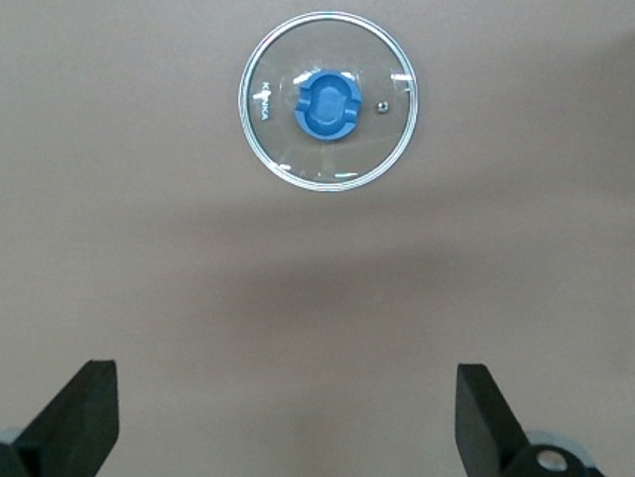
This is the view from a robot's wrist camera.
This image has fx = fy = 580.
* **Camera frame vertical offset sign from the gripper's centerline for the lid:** Up.
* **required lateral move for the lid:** Right.
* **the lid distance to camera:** 0.510 m.
